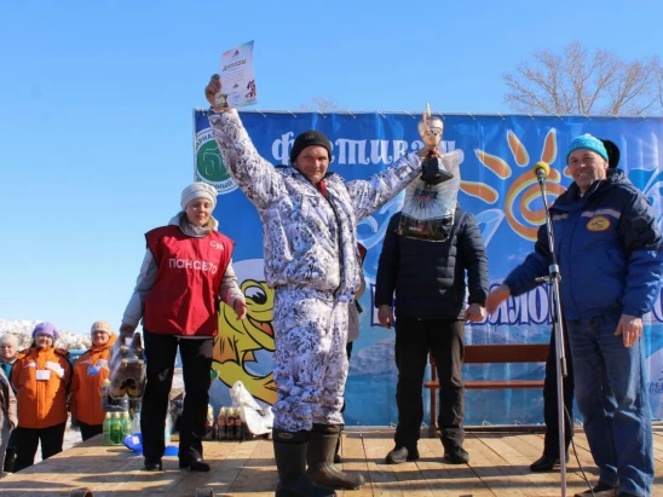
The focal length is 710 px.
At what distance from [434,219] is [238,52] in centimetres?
162

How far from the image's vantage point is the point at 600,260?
3137 mm

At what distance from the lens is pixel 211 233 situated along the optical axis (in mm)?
4280

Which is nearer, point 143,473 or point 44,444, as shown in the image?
point 143,473

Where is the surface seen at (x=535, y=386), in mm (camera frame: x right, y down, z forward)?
(1665, 1126, 5806)

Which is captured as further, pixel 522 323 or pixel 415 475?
pixel 522 323

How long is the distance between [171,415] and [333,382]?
2.84 metres

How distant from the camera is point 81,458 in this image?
15.0 ft

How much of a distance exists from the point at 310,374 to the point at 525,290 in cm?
120

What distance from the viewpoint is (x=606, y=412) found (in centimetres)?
319

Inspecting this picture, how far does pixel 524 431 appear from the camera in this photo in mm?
5722

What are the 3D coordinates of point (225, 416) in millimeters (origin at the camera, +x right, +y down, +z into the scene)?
(-789, 1254, 5344)

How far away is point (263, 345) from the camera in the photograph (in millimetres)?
6266

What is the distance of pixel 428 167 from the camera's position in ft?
12.0

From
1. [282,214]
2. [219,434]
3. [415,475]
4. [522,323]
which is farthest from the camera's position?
[522,323]

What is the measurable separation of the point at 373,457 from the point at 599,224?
7.10ft

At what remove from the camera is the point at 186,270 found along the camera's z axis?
13.4 ft

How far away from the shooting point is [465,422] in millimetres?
6264

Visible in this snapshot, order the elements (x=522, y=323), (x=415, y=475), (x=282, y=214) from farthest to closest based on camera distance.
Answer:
(x=522, y=323) > (x=415, y=475) > (x=282, y=214)

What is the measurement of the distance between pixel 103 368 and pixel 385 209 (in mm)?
2789

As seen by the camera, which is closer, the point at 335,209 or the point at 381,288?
the point at 335,209

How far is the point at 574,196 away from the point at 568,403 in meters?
1.46

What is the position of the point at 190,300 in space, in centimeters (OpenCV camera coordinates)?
(-80, 29, 405)
